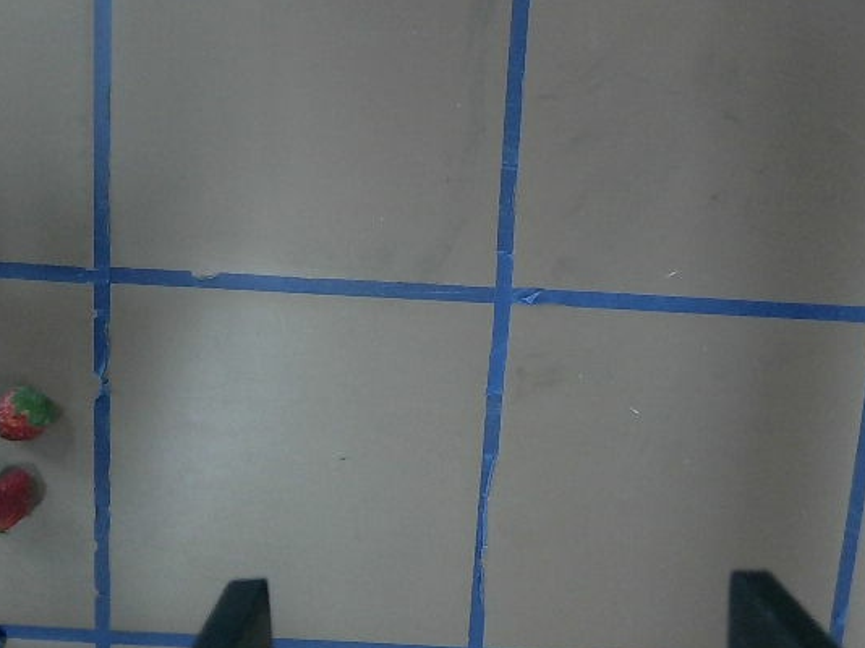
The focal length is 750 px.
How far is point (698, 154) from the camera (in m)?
0.448
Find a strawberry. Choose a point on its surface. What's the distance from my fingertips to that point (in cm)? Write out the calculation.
Where the fingertips would meet: at (495, 592), depth ≈ 16.0 cm
Strawberry: at (23, 412), depth ≈ 44.1 cm
Ahead = object depth − fingertip depth = 44.1 − 16.0 = 28.1 cm
Right of the fingertips ≈ -25.5 cm
Down from the fingertips ≈ -0.4 cm
Distance = √(ahead² + right² + down²) = √(28.1² + (-25.5)² + (-0.4)²) = 37.9 cm
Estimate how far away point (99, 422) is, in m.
0.469
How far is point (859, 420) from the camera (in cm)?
47.3
